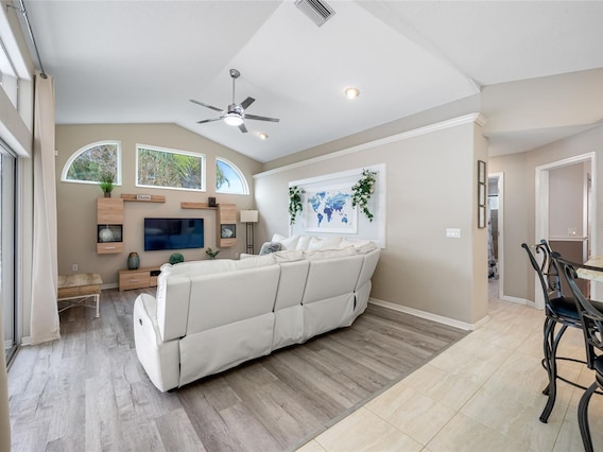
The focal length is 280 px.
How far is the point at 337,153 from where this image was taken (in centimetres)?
507

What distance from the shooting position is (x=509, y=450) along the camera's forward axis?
1604 mm

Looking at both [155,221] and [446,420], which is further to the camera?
[155,221]

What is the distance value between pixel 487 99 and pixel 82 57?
4768 millimetres

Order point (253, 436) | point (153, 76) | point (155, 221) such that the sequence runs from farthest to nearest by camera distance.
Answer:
point (155, 221), point (153, 76), point (253, 436)

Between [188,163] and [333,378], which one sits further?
[188,163]

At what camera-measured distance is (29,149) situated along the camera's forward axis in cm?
288

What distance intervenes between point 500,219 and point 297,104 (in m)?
3.83

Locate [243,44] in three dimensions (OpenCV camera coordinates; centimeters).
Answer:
(-70, -219, 332)

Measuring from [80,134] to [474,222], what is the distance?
22.3 ft

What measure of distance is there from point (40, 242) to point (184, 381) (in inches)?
90.3

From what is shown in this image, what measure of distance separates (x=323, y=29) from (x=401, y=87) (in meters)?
1.34

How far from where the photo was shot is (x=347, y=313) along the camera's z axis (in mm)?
3328

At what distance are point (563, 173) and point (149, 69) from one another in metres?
6.37

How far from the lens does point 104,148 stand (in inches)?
217

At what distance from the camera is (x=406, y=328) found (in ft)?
11.3

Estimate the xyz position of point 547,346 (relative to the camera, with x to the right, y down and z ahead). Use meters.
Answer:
(1.71, 0.84, 1.96)

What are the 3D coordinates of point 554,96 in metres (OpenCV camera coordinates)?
(2.91, -1.50, 3.24)

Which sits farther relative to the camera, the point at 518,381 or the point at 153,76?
the point at 153,76

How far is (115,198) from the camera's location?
5210mm

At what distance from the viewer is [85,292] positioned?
364 centimetres

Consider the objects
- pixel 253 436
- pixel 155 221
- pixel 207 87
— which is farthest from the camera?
pixel 155 221

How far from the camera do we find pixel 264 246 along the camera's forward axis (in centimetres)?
555
